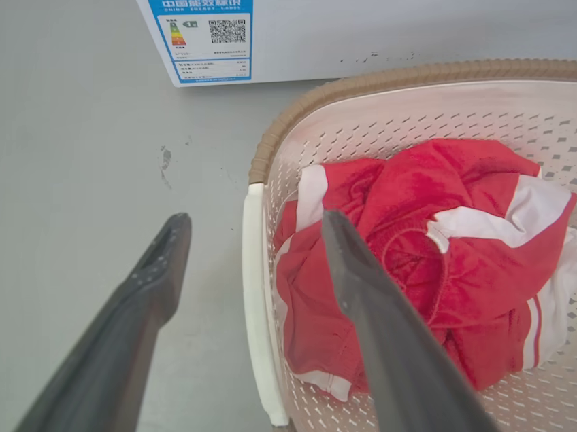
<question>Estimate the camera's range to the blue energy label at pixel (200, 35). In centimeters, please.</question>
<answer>roughly 25.6 cm</answer>
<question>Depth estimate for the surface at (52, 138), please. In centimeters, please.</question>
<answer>roughly 35.2 cm</answer>
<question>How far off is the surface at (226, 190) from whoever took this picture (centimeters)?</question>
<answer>roughly 34.7 cm</answer>
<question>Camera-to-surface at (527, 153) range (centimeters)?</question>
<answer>roughly 30.6 cm</answer>
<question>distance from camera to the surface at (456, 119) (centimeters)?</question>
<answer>roughly 26.6 cm</answer>
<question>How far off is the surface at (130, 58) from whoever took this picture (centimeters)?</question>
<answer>roughly 36.8 cm</answer>
